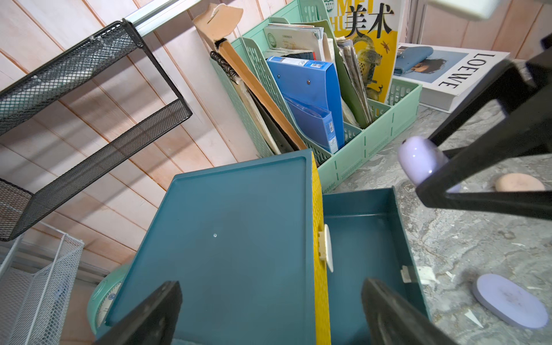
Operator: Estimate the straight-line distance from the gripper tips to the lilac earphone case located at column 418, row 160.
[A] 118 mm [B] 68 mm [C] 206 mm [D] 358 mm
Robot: [A] 118 mm
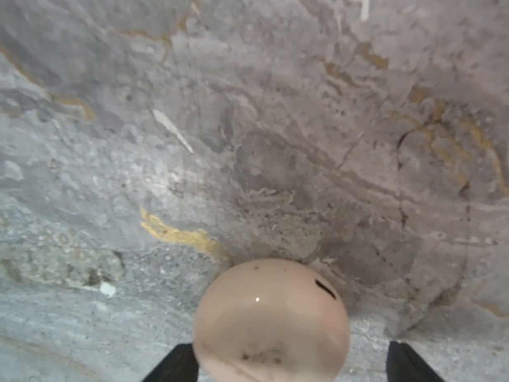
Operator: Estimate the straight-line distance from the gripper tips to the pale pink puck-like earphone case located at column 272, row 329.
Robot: 27 mm.
